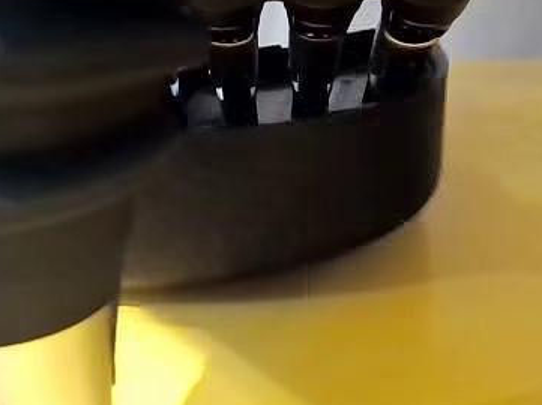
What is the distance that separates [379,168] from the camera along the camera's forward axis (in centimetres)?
14.5

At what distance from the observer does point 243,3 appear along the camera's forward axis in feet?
0.29

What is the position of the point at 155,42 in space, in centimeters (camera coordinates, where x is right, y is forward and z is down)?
(-1.3, 5.4, -1.8)

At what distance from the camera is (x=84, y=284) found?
64 mm

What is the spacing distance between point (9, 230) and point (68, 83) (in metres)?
0.02

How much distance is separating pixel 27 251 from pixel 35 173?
0.037ft

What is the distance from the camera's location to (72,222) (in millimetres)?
57

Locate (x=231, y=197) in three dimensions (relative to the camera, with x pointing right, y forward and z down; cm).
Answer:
(-1.1, 13.8, -0.1)

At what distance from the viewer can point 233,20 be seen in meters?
0.14

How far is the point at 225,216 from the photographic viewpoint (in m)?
0.14

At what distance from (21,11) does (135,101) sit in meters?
0.01

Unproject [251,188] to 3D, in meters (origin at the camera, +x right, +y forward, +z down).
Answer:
(-0.006, 0.138, -0.004)

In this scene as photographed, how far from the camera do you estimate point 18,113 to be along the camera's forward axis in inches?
1.87

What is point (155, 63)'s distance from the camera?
55 mm

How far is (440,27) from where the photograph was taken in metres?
0.12
